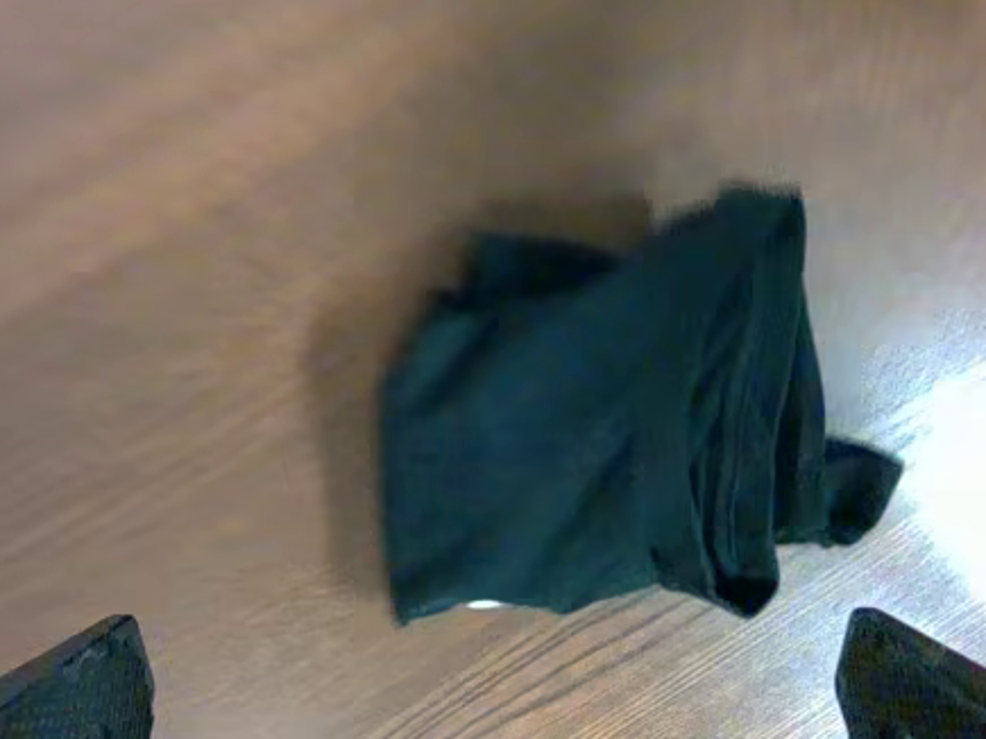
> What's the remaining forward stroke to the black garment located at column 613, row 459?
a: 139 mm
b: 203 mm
b
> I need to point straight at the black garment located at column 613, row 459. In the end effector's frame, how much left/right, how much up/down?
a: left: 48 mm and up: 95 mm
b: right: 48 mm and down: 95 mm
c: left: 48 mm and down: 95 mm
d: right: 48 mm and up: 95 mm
b
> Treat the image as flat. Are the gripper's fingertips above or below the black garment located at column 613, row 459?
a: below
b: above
a
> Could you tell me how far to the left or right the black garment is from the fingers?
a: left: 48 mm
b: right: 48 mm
b
